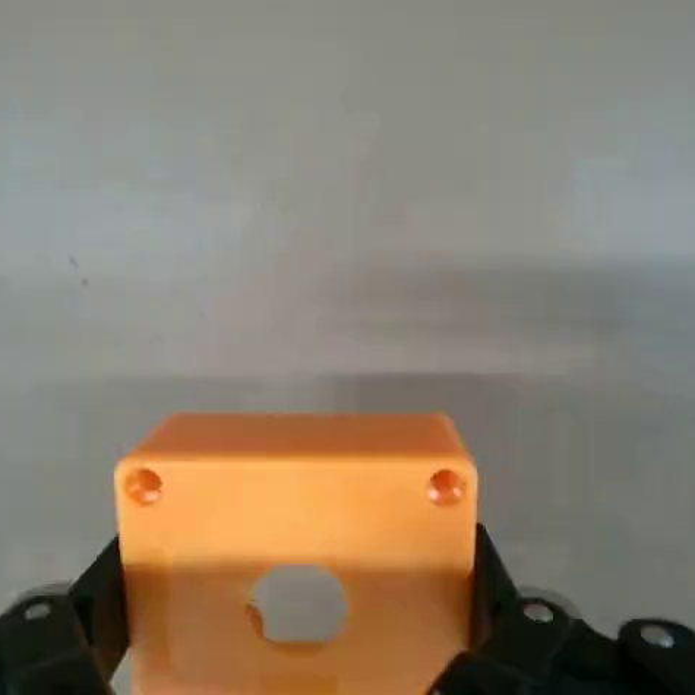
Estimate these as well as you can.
Centering the tool tip on the orange button box at (205, 511) calls for a sideways translation of 0.7 in to the left.
Looking through the wrist camera, the vertical separation between the gripper's forward line and the orange button box at (205, 511) is 0.9 in up.
